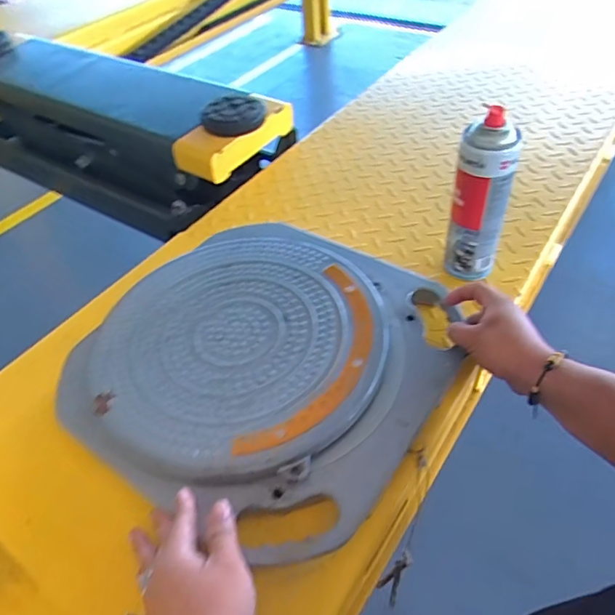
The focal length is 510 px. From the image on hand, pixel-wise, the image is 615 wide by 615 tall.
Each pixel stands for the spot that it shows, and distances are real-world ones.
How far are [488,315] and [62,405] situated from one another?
46.0cm

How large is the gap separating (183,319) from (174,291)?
0.053 metres

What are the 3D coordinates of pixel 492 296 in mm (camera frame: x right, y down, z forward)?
(199, -12, 545)

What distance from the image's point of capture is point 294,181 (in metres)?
0.859

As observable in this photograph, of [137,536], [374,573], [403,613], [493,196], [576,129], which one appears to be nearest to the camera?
[137,536]

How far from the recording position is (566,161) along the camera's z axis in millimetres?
826

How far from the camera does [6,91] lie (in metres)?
1.047

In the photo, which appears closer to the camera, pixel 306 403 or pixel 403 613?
pixel 306 403

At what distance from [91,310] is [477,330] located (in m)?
0.489

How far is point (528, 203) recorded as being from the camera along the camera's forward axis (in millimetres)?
774

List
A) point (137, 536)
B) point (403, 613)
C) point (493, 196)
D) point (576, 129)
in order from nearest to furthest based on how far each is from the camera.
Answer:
point (137, 536)
point (493, 196)
point (576, 129)
point (403, 613)

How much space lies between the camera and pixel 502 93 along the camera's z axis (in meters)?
1.002

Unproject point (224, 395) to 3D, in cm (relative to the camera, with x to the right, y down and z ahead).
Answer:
(-8.6, 9.0, 52.2)

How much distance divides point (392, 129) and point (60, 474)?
2.548 feet

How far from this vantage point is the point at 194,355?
562 mm

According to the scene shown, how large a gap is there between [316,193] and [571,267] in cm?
158.5

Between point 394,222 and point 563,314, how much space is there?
4.936ft

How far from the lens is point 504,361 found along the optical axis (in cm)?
51.7

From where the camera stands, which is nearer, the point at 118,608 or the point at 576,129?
the point at 118,608

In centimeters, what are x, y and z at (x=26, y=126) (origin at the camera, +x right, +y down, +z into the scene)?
(-65.2, -42.1, 117.9)

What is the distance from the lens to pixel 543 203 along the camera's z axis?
0.770m

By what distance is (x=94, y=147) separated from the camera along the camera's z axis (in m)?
1.036

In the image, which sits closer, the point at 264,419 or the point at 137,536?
the point at 137,536
